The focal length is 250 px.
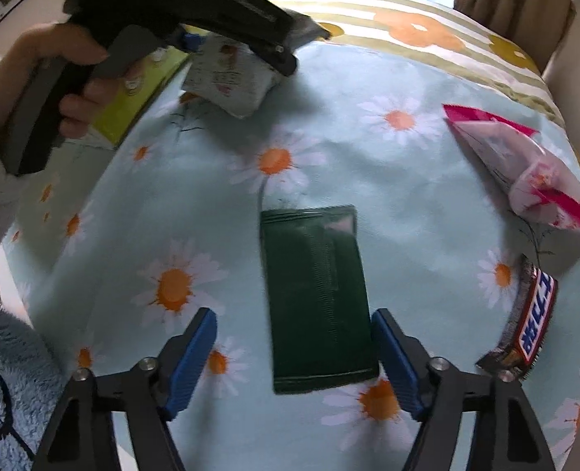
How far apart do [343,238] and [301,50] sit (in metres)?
0.201

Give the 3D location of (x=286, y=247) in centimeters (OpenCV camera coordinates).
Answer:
(-0.2, 0.6, 13.0)

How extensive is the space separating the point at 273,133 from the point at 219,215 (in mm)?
68

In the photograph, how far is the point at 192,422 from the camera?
0.357 feet

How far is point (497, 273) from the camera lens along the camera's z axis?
11.1 centimetres

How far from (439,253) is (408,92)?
5.29 inches

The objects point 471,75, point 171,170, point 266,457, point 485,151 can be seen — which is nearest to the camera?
point 266,457

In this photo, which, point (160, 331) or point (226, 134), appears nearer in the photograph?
point (160, 331)

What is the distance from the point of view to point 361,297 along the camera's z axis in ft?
0.378

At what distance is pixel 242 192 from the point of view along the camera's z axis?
15.2 cm

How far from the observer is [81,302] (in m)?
0.144

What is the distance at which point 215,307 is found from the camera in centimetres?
13.0

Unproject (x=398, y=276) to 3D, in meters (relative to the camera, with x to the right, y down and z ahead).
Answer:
(0.056, 0.021, 0.121)

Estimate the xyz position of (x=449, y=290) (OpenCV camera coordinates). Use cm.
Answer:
(8.5, 2.9, 11.3)

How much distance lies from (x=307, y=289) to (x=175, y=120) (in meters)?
0.181

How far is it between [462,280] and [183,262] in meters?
0.162

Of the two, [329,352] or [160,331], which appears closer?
[329,352]

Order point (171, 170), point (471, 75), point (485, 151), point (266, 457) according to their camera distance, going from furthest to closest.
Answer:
point (471, 75), point (171, 170), point (485, 151), point (266, 457)

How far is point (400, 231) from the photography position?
0.130 meters

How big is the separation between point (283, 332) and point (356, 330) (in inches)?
1.37

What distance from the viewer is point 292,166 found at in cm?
15.3

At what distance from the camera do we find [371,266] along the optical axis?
0.125m

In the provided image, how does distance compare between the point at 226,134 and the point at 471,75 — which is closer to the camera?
the point at 226,134
